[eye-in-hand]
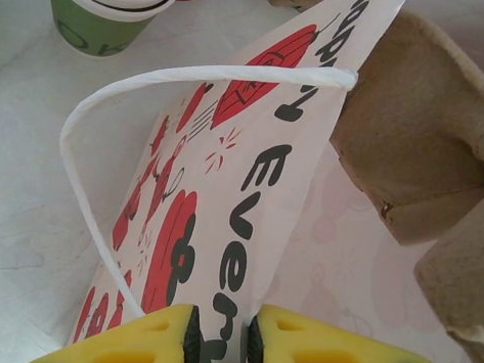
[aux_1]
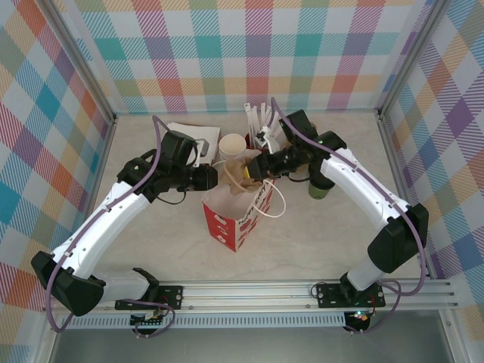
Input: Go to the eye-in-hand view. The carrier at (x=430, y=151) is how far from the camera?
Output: 5.1 inches
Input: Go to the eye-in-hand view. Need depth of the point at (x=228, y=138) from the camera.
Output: 5.6 inches
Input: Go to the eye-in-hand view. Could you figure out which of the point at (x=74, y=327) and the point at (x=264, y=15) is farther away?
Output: The point at (x=264, y=15)
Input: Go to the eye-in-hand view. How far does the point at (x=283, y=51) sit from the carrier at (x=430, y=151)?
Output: 2.4 inches
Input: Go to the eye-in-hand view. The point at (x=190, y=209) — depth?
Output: 5.6 inches
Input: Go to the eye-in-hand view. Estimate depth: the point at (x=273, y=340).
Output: 2.8 inches
